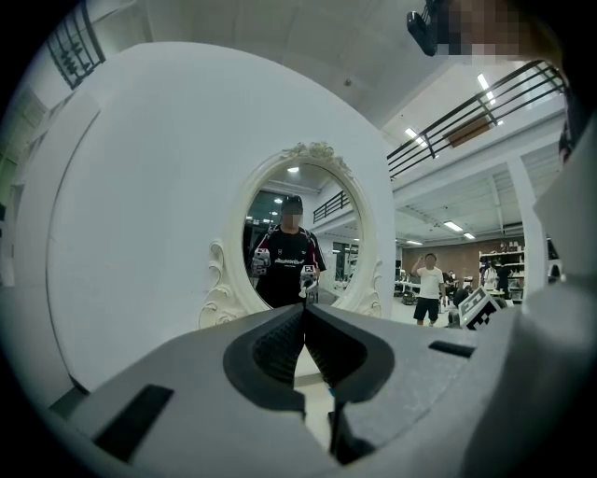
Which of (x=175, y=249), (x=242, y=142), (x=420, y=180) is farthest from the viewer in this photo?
(x=420, y=180)

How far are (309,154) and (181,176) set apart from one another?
45.7cm

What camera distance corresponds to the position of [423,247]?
4466mm

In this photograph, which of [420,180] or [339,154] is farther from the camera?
[420,180]

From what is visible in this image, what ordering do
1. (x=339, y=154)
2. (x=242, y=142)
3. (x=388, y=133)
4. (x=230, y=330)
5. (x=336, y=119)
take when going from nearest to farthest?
1. (x=230, y=330)
2. (x=242, y=142)
3. (x=339, y=154)
4. (x=336, y=119)
5. (x=388, y=133)

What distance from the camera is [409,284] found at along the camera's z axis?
442.3 cm

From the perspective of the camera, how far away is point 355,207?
0.56m

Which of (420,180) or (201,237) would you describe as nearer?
(201,237)

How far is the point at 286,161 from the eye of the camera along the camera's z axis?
0.46 meters

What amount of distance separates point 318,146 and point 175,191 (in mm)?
530

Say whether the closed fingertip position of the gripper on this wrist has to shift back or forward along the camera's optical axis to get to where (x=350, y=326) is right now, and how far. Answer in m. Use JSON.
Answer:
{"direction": "back", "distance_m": 0.039}

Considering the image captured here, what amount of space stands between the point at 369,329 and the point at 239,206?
42.8 cm

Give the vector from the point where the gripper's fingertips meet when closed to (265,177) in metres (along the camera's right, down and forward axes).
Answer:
(-0.123, -0.251, 0.326)

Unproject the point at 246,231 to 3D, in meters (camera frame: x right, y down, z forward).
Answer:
(-0.165, -0.018, 0.418)

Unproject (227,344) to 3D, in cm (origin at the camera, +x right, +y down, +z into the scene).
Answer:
(-3.6, 5.2, 5.4)

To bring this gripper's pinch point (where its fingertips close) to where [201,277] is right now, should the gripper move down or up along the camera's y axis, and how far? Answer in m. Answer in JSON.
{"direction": "down", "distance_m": 0.068}

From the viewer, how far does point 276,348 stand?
7.1cm

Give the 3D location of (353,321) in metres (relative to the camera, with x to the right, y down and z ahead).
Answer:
(0.032, 0.052, 0.076)

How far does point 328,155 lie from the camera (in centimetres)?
49.8

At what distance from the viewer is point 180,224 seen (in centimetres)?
36.0

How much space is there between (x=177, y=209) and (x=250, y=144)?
1.080 ft

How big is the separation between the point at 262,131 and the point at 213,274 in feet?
1.73

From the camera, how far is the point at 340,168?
519 millimetres

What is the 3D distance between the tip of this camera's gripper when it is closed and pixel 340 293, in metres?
0.46

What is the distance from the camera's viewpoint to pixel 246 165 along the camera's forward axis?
1.378 feet

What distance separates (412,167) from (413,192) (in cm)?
76.4

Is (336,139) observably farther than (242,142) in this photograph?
Yes
